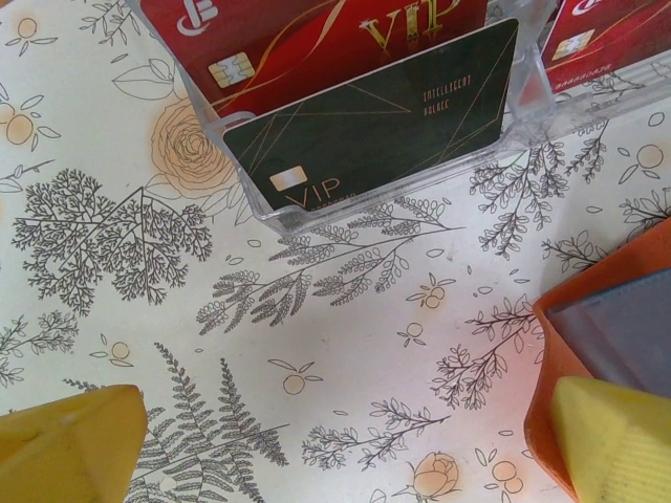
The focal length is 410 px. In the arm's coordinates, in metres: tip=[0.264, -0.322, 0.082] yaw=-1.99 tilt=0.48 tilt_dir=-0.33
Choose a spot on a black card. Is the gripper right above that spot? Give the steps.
Black card: at (376, 115)
Going straight down, the gripper lands at: (353, 344)
Gap right in the picture ≈ 0.009 m
Gap up in the picture ≈ 0.075 m
Picture right, in the arm's axes = (cos(yaw), sin(yaw)) = (cos(-1.99), sin(-1.99)) = (-0.407, -0.913)
Picture up, in the arm's axes = (-sin(yaw), cos(yaw)) = (0.913, -0.407)
Move = gap right * picture right + gap up * picture up = 0.009 * (-0.407, -0.913) + 0.075 * (0.913, -0.407) = (0.065, -0.039) m
Target = tip + move = (0.264, -0.322) + (0.065, -0.039) = (0.329, -0.361) m
Length of the move = sqrt(0.065^2 + (-0.039)^2) = 0.076 m
Lined up (within 0.02 m)? 0.076 >= 0.02, so no
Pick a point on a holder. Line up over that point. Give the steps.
Holder: at (619, 320)
Going straight down, the gripper lands at: (353, 344)
Gap right in the picture ≈ 0.093 m
Gap up in the picture ≈ 0.011 m
Picture right, in the arm's axes = (cos(yaw), sin(yaw)) = (cos(-1.99), sin(-1.99)) = (-0.407, -0.913)
Picture up, in the arm's axes = (-sin(yaw), cos(yaw)) = (0.913, -0.407)
Move = gap right * picture right + gap up * picture up = 0.093 * (-0.407, -0.913) + 0.011 * (0.913, -0.407) = (-0.028, -0.089) m
Target = tip + move = (0.264, -0.322) + (-0.028, -0.089) = (0.236, -0.411) m
Length of the move = sqrt((-0.028)^2 + (-0.089)^2) = 0.093 m
Lined up to begin with (within 0.02 m)? 0.093 >= 0.02, so no
